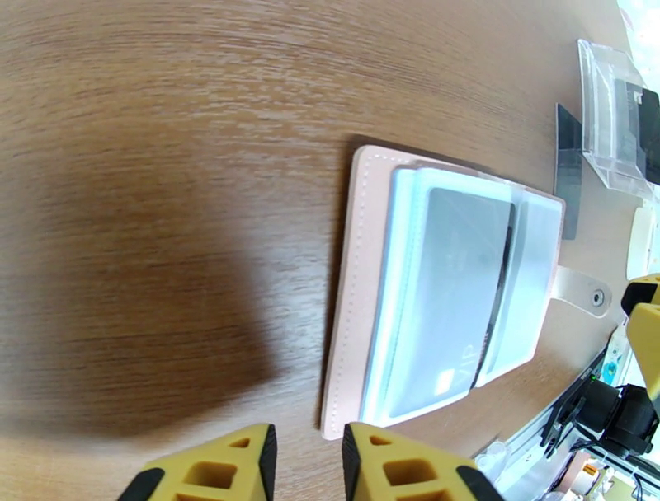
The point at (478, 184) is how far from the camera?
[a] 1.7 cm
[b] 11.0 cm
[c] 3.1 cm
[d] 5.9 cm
b
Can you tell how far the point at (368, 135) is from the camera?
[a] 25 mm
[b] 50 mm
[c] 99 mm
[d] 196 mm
c
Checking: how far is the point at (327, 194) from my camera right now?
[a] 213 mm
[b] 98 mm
b
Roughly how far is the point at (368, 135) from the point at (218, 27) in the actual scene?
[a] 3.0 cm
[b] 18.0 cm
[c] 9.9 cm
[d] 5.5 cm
d
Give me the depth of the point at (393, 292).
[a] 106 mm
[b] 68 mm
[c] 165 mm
a
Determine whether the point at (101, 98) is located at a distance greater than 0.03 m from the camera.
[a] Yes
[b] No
a
